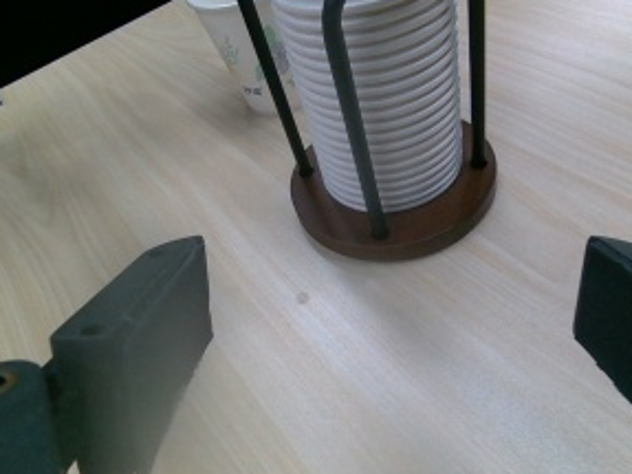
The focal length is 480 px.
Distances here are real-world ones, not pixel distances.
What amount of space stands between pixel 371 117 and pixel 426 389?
0.351 feet

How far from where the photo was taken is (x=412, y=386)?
182 mm

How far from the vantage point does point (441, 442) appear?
16.7 centimetres

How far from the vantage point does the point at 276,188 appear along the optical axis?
0.904 ft

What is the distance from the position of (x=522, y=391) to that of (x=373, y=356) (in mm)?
58

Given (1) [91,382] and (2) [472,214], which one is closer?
(1) [91,382]

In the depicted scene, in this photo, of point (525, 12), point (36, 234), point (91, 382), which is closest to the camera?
point (91, 382)

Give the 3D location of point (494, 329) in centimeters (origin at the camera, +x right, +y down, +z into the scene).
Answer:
(7.2, 3.7, 18.8)

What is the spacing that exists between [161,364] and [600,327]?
0.259 ft

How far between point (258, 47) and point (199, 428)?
16.0cm

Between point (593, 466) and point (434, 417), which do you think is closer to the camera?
point (593, 466)

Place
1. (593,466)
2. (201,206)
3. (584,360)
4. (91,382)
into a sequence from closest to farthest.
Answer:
1. (91,382)
2. (593,466)
3. (584,360)
4. (201,206)

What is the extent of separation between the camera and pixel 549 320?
18.4cm

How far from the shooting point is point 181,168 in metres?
0.311

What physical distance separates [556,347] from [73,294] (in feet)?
0.774

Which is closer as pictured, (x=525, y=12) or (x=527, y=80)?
(x=527, y=80)

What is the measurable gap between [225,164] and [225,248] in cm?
7.0

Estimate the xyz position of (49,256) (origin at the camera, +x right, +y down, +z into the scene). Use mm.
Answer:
(-153, 11, 285)

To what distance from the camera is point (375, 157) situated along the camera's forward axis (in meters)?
0.201

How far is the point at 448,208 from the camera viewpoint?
0.218 metres

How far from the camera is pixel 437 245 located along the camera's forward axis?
21.4cm

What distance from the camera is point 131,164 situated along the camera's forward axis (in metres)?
0.327

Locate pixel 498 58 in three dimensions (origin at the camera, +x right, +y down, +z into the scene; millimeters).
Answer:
(120, -117, 304)
